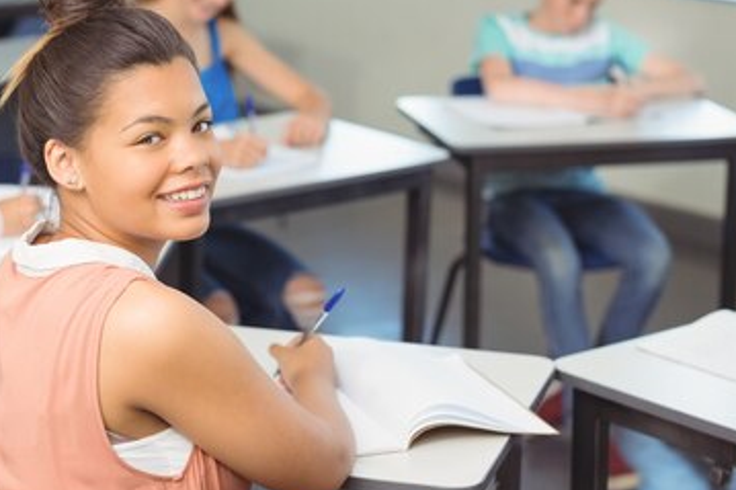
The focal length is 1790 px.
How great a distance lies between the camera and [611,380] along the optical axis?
2469mm

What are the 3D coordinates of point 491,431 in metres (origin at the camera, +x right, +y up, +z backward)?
(0.16, -0.24, -2.27)

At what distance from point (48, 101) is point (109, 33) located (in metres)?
0.11

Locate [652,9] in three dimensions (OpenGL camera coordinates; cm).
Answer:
(91, 76, -580)

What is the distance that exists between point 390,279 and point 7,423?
3.51 metres

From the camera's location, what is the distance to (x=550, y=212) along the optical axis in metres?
4.21

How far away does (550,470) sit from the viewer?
13.1 ft

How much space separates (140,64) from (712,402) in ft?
3.00

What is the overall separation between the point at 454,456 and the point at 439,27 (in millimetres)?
4498

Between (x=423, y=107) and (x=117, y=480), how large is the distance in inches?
98.1

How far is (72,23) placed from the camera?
205 cm

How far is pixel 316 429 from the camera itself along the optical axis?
204 centimetres

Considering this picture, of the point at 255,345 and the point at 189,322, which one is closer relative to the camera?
the point at 189,322

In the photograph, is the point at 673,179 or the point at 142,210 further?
the point at 673,179

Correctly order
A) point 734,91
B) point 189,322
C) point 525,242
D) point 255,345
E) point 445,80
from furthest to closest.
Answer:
point 445,80 → point 734,91 → point 525,242 → point 255,345 → point 189,322

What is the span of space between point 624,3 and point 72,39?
13.3 feet

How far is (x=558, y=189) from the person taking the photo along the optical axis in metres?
4.33

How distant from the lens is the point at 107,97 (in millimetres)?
1997

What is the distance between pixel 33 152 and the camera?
2.08 meters

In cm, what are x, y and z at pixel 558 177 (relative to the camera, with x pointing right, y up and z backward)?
(46, 16, -434)

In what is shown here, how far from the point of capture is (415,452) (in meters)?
2.21

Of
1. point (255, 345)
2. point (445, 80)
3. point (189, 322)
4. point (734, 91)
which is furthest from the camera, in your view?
point (445, 80)

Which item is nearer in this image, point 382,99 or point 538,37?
point 538,37
